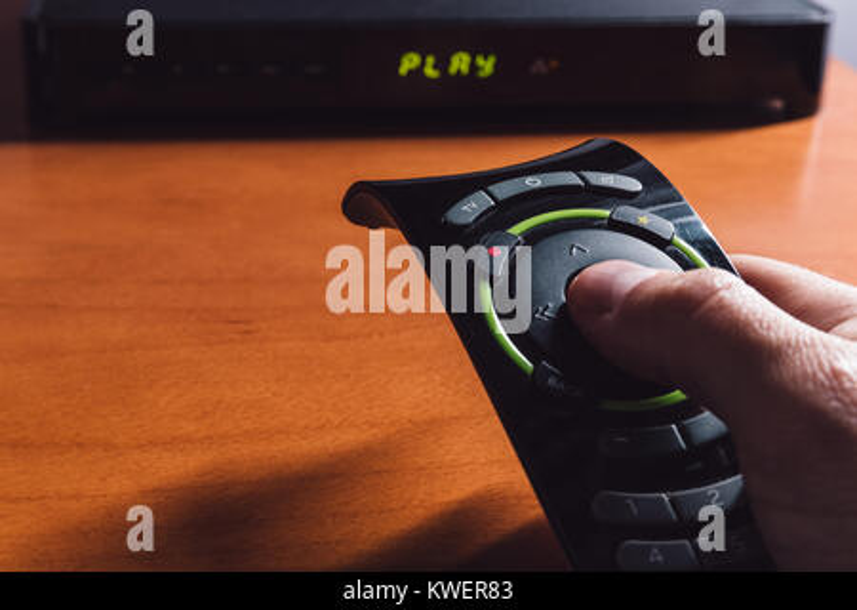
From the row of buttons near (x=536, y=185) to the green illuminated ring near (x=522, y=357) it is 1.9 inches.
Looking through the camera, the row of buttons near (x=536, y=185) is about 13.0 inches away.
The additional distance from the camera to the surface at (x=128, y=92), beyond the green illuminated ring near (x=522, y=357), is 7.1 inches.
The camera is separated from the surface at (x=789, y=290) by 12.5 inches.
